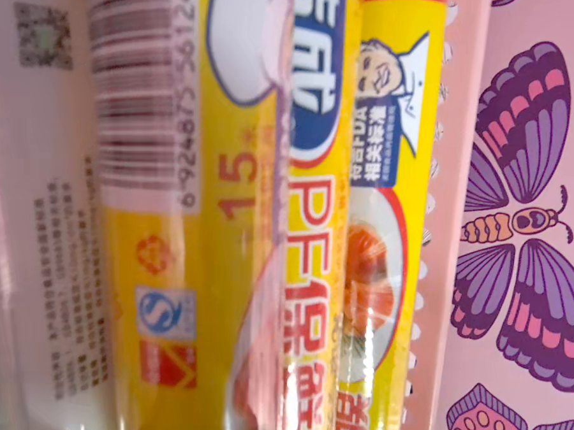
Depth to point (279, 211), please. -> approx. 8.3 centimetres
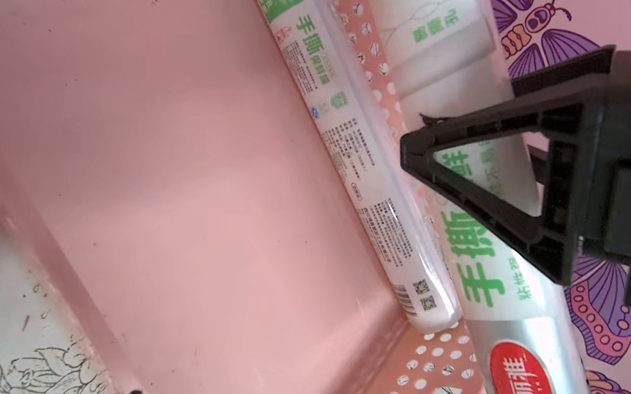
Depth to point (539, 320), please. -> approx. 17.1 centimetres
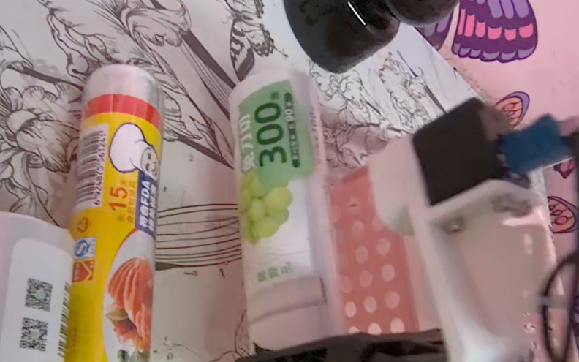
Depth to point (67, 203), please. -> approx. 22.9 centimetres
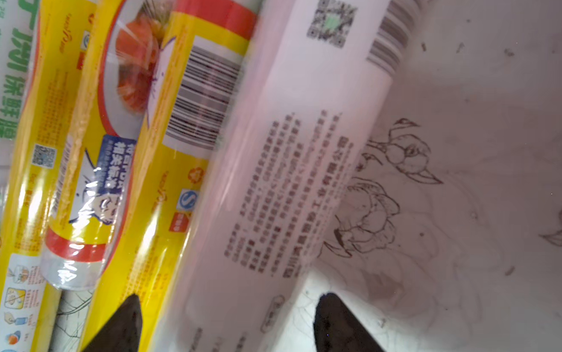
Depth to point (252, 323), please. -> approx. 9.6 centimetres
